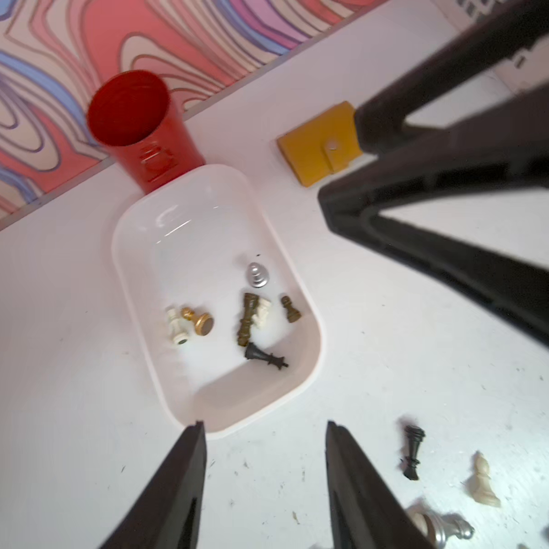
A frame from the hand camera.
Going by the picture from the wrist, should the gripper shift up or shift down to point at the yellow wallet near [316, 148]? It's up.
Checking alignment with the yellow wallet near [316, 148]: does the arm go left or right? The answer is right.
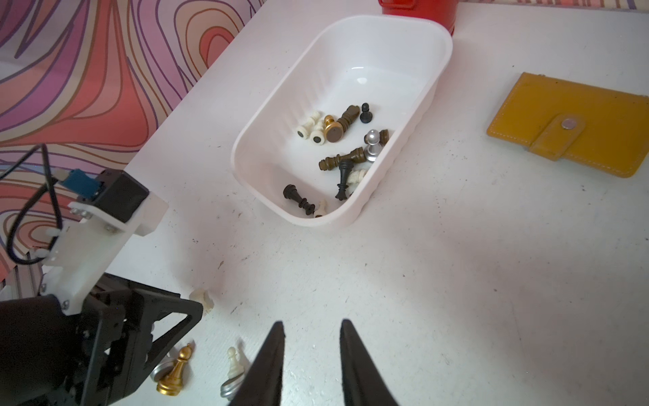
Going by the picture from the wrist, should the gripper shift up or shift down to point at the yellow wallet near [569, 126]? It's up.
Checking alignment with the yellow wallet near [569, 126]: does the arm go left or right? The answer is right.
